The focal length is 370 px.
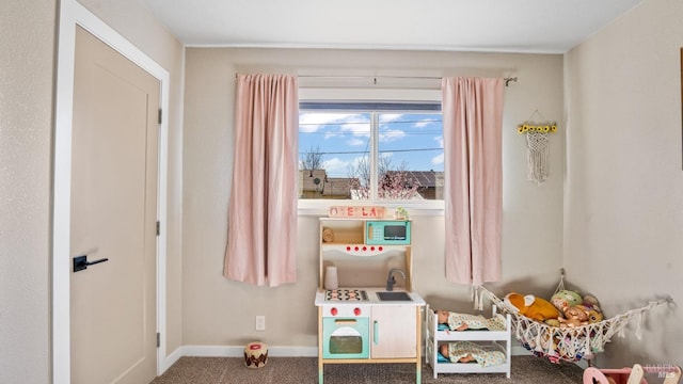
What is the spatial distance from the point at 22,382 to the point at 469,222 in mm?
2660

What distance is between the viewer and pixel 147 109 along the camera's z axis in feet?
8.04

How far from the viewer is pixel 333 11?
2.39 meters

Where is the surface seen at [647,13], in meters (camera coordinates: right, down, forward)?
(1.82, -1.06, 2.22)

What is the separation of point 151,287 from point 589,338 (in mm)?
2861

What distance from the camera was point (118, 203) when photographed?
2145 millimetres

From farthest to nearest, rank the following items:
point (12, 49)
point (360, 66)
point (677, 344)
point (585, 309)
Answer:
point (360, 66), point (585, 309), point (677, 344), point (12, 49)

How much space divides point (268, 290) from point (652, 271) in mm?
2541

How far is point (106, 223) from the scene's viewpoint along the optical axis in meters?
2.03

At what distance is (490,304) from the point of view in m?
2.98

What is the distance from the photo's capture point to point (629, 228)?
236 cm

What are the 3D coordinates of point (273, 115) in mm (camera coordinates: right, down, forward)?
(-517, -583, 2854)

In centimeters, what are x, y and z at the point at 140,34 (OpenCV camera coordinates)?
(-124, -97, 231)

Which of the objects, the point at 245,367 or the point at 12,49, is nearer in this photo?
the point at 12,49

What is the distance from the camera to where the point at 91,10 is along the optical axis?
1842mm

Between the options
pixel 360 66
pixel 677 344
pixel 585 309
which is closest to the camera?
pixel 677 344

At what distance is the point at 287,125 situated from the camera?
284 centimetres

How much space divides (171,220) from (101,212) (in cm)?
78

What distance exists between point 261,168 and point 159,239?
868 millimetres

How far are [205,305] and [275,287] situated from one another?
1.88ft

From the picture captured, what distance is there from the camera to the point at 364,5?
7.61 feet

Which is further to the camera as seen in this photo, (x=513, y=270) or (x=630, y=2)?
(x=513, y=270)
